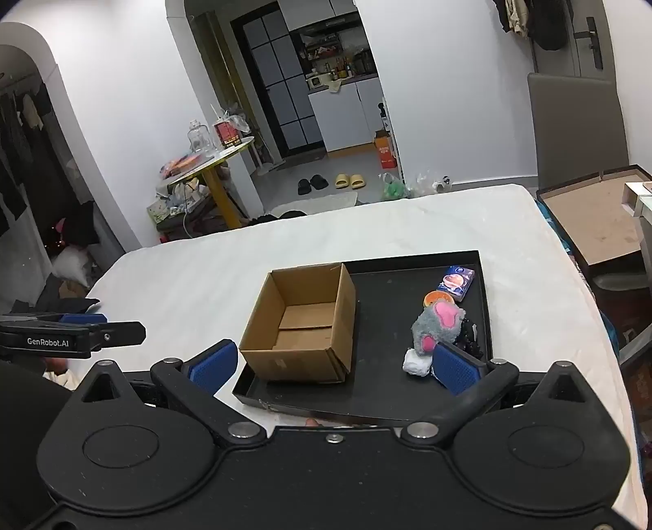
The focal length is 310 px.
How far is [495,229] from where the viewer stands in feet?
1.90

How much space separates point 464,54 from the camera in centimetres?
109.7

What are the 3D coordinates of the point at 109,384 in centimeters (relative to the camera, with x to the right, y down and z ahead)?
(-7.2, 3.8, 7.4)

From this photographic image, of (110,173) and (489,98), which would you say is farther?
(110,173)

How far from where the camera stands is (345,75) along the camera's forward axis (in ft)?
7.77

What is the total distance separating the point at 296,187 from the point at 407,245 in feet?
6.16

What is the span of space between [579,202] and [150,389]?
829 millimetres

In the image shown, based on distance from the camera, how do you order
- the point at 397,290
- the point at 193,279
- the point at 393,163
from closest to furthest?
the point at 397,290 → the point at 193,279 → the point at 393,163

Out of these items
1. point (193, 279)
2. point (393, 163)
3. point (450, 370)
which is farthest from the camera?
point (393, 163)

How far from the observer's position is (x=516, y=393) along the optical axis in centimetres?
8.4

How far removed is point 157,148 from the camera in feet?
5.22

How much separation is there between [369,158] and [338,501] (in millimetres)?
2559

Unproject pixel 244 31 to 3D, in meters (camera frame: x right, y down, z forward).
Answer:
(-0.909, -2.467, 2.368)

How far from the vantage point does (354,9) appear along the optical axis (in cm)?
185.0

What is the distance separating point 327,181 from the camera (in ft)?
7.39

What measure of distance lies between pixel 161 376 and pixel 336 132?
2.78m

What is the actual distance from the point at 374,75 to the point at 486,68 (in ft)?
4.27

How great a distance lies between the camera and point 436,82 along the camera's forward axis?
1.23m

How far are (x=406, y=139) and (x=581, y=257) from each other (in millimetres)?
1230

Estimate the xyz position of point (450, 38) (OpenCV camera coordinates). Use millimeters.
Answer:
(568, -1091, 1060)

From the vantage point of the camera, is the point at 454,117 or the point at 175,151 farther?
the point at 175,151

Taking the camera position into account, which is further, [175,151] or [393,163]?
[393,163]

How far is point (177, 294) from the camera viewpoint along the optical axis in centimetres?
79.3
